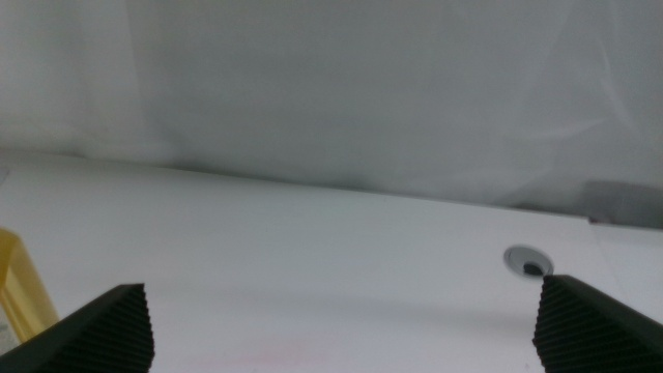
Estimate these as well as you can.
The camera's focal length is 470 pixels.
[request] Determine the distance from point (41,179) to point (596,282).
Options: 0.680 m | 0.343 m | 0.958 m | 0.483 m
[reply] 0.680 m
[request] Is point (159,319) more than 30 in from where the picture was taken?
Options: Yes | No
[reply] No
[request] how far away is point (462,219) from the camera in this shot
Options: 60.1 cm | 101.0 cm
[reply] 60.1 cm
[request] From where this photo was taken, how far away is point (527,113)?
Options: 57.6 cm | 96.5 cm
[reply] 57.6 cm
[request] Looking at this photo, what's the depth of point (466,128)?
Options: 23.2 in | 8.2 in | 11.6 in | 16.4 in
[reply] 23.2 in
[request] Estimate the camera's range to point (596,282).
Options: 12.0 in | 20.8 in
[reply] 20.8 in
